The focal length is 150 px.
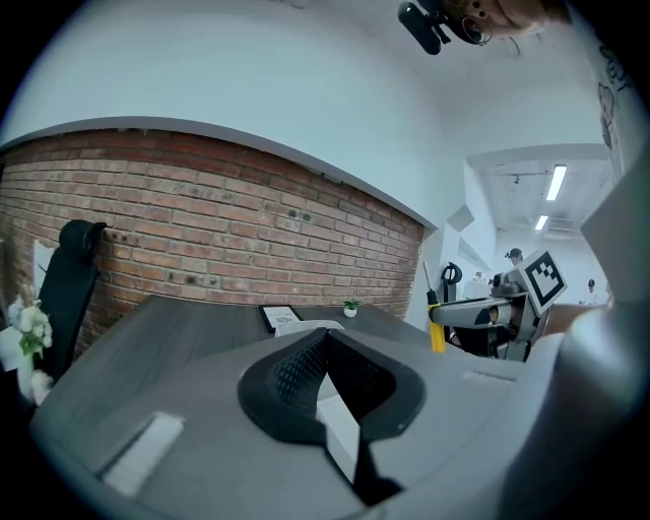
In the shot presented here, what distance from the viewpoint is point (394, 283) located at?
1.07m

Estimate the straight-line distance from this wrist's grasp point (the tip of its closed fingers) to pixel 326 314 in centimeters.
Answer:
62.1

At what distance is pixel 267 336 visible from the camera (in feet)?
1.41

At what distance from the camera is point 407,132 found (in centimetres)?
73.0

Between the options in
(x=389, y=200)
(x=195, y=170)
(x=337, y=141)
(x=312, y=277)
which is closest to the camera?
(x=195, y=170)

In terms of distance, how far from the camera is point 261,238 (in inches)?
23.83

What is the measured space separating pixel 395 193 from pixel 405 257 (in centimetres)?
54.1

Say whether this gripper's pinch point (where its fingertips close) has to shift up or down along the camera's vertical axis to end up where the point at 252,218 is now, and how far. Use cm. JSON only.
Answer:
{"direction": "up", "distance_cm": 20.3}

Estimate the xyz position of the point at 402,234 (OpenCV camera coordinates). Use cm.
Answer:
(56.4, -16.0, 105.6)

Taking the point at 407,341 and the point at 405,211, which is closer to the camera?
the point at 407,341

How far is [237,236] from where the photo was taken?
55.8 centimetres

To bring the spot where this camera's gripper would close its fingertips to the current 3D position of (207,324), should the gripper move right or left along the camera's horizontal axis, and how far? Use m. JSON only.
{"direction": "left", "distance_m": 0.383}

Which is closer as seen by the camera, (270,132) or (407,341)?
(270,132)

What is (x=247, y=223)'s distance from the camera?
1.876 ft

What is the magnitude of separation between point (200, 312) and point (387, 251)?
3.416 ft

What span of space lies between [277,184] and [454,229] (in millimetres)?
1466

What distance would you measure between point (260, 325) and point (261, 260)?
26.3 centimetres

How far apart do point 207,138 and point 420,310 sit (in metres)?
1.74

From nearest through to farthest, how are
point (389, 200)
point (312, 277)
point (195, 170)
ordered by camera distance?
point (195, 170), point (312, 277), point (389, 200)

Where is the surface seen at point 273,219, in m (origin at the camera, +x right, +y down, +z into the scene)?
(-0.220, -0.152, 0.620)

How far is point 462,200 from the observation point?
92.5 centimetres

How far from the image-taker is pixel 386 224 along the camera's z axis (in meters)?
0.96

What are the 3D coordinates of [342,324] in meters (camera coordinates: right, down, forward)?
(0.071, 0.292, 0.617)

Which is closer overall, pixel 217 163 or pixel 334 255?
pixel 217 163

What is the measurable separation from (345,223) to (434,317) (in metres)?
0.67

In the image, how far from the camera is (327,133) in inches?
21.17

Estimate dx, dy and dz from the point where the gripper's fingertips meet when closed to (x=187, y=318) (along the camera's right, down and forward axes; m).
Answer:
(-0.459, 0.151, 0.269)
